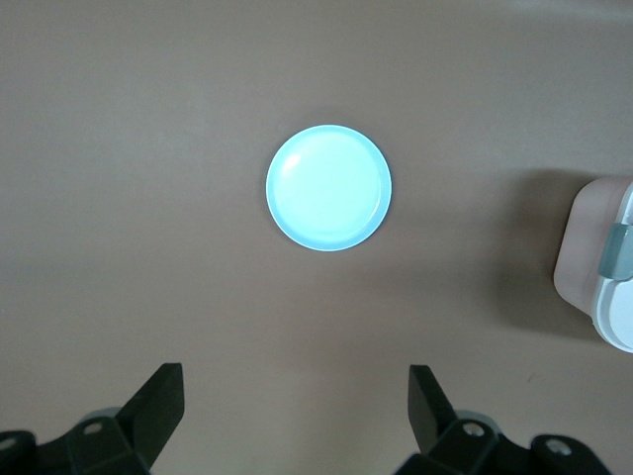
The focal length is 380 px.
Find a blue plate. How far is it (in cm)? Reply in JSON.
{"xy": [328, 188], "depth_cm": 57.9}
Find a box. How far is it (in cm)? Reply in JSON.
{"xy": [605, 266], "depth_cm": 44.7}
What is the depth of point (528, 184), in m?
0.578
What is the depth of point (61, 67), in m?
0.564
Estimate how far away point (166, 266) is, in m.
0.612
